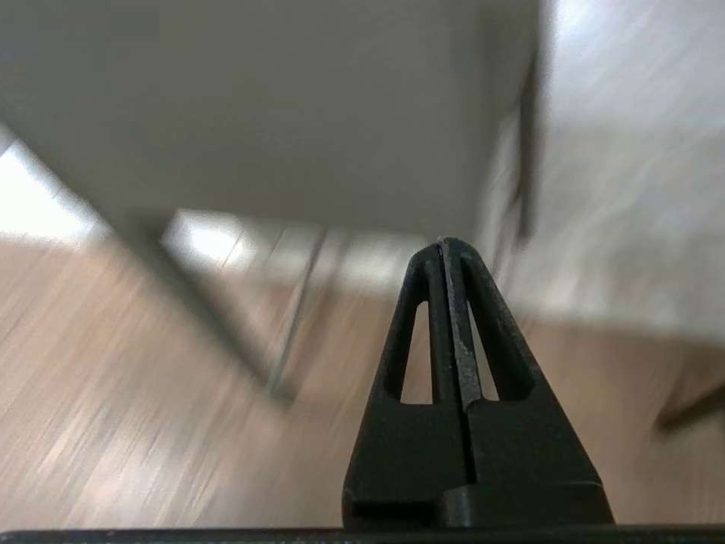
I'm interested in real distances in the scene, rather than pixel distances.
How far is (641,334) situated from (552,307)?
0.508 ft

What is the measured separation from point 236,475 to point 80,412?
36.5 centimetres

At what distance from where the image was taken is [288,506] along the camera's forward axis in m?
0.78

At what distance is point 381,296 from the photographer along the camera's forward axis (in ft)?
3.12

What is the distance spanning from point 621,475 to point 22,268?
4.453ft

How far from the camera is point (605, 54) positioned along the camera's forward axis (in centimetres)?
120.9

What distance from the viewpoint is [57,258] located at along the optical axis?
1226 mm

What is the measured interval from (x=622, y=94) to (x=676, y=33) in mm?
284

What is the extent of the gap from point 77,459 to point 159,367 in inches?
8.06

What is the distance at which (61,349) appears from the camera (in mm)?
1069

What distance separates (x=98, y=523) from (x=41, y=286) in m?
0.60

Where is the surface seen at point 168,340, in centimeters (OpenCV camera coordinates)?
(-38.7, 13.8, 101.4)

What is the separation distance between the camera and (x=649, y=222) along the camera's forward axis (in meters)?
0.91

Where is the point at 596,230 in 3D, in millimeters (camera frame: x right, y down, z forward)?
(466, -83, 932)

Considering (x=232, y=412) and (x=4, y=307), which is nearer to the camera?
(x=232, y=412)

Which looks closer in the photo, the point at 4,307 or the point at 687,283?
the point at 687,283

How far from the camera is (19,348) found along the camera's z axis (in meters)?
1.10

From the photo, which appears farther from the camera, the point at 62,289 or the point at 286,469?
the point at 62,289

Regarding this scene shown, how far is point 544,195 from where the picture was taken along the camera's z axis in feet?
3.33

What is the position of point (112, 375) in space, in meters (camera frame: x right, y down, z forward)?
(-0.490, 0.206, 1.001)

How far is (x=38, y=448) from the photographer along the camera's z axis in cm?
95.1
